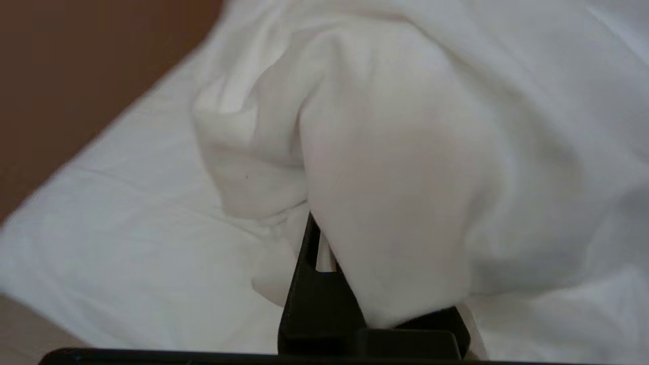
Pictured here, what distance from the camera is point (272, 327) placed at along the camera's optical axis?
0.32m

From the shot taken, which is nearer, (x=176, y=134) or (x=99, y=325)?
(x=99, y=325)

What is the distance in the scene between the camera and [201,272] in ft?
1.17

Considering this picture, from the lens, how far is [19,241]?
41.4 cm

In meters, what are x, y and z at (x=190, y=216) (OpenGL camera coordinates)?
(-0.164, -0.035, -0.402)

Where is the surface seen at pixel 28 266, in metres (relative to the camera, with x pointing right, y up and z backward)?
(-0.359, -0.095, -0.397)

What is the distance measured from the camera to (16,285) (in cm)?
39.4

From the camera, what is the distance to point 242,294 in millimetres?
339

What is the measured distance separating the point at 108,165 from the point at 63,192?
0.215 ft

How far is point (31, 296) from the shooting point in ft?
1.28

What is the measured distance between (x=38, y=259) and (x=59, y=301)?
0.206 ft

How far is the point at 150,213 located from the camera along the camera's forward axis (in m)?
0.41

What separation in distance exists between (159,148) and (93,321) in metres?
0.24

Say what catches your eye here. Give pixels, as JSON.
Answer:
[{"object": "duvet", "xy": [396, 193]}]

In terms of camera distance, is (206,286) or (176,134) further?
(176,134)

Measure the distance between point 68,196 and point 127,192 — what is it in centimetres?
8.6

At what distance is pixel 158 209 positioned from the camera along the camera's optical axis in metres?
0.41
